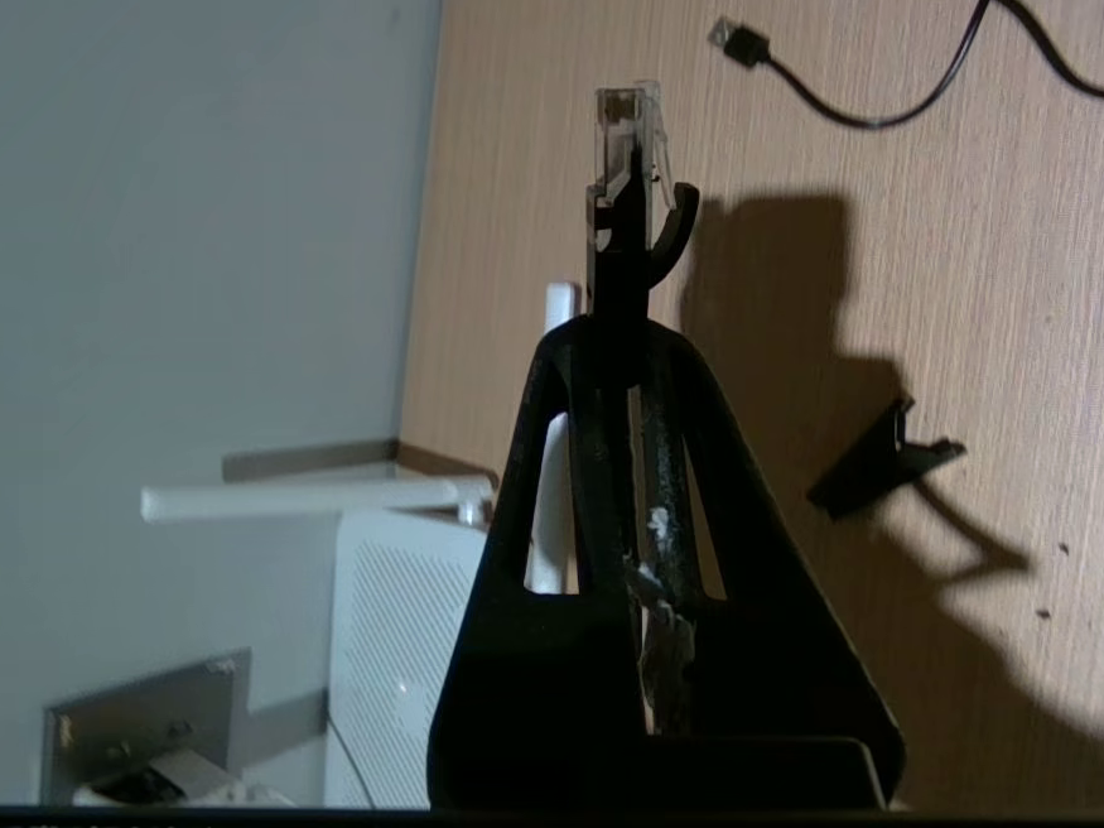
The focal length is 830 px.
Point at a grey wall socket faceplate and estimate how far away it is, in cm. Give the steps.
Location: (115, 728)
Edge pixels: (43, 748), (244, 709)
Apparent size = sqrt((244 - 43)^2 + (748 - 709)^2) = 205 px
Physical size ≈ 10.1 cm
Distance from the camera = focal length * physical size / apparent size = 830 * 10.1 / 205 = 40.9 cm
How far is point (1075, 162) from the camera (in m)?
0.32
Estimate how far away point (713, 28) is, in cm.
40.1
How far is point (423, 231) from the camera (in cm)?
52.0
